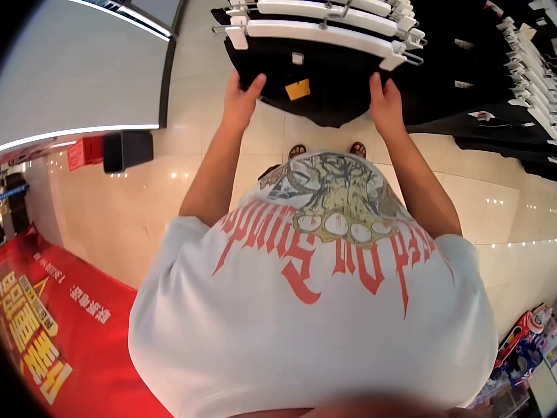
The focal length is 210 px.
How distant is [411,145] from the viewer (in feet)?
1.03

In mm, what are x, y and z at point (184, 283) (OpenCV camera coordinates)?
(-89, 69, 175)

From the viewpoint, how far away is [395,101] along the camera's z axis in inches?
11.97

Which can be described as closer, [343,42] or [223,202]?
[343,42]

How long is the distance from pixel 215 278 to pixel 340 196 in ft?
0.56

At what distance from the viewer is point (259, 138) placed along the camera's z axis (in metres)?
1.38

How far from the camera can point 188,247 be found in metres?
0.23

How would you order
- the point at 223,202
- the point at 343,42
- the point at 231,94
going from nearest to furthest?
the point at 343,42 → the point at 231,94 → the point at 223,202

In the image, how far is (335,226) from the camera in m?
0.21

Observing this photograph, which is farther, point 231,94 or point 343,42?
point 231,94

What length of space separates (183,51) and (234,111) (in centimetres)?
218.0

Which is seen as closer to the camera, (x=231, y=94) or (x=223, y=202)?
(x=231, y=94)

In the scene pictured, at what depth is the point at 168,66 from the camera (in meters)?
1.25

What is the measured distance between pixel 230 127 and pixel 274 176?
0.13 metres

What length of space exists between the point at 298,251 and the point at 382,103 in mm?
300

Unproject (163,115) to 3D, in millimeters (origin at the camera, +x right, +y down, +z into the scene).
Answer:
(-942, -730, 1405)

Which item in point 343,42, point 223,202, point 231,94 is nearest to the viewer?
point 343,42

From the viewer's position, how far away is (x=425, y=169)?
0.30 metres

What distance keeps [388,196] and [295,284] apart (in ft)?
0.79

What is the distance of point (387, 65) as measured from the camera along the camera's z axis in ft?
0.79

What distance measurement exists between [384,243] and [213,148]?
33.1 cm

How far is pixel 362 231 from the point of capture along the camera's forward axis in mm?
217

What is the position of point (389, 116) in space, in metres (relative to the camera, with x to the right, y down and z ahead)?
(0.191, -0.162, 0.311)
